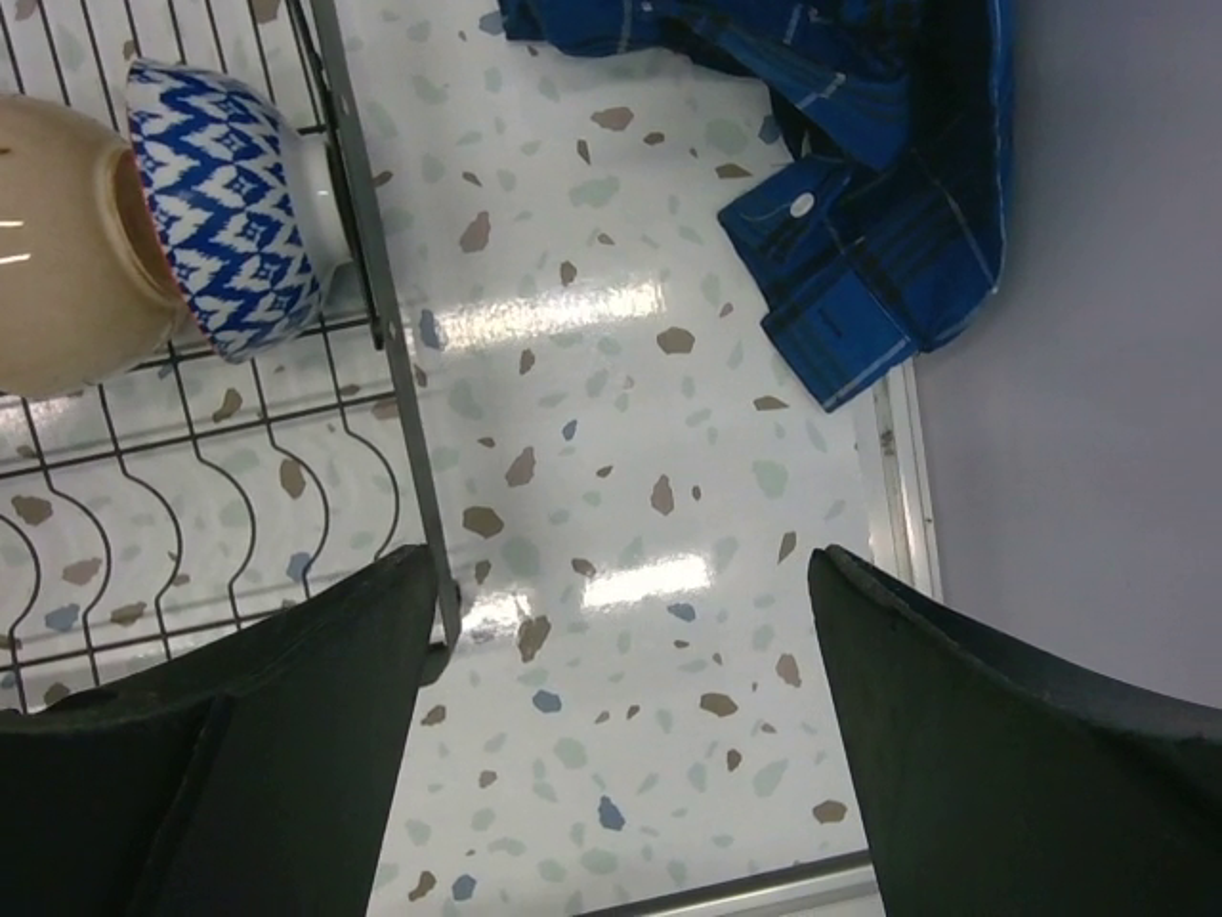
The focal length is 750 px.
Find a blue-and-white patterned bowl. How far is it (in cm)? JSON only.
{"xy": [239, 195], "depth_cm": 25.8}
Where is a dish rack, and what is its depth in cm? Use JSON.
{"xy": [184, 497], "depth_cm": 37.5}
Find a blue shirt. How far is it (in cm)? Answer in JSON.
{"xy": [871, 243], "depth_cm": 34.9}
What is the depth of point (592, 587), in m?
0.396
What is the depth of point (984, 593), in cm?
41.0
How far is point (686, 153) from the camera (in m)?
0.377
